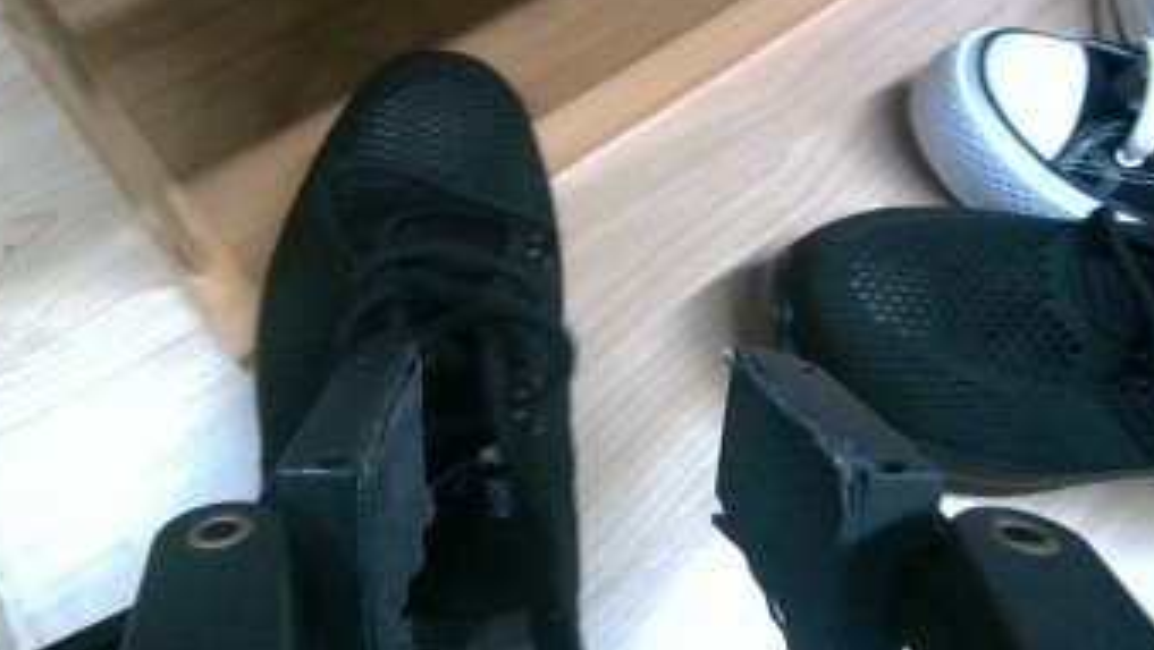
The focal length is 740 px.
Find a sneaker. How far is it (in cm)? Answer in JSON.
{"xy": [1019, 331], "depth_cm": 21.8}
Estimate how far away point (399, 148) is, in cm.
21.8
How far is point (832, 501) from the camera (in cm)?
7.7
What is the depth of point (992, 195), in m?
0.287
